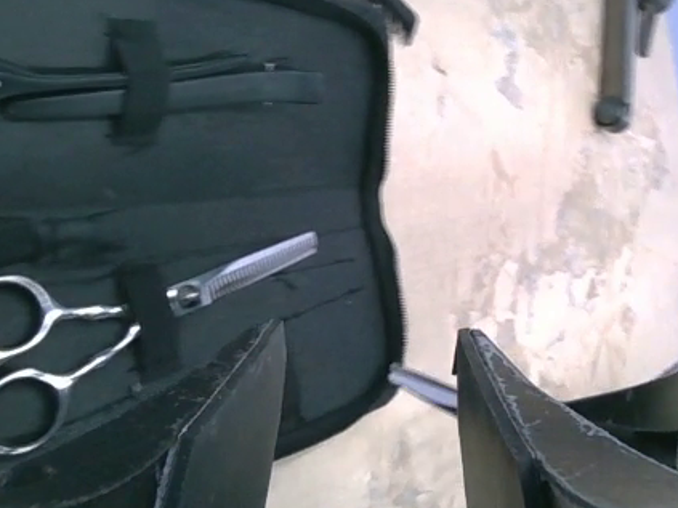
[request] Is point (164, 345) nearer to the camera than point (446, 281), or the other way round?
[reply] Point (164, 345).
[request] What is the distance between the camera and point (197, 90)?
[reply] Maybe 25.2 centimeters.
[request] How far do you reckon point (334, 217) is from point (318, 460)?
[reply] I get 11.1 centimeters.
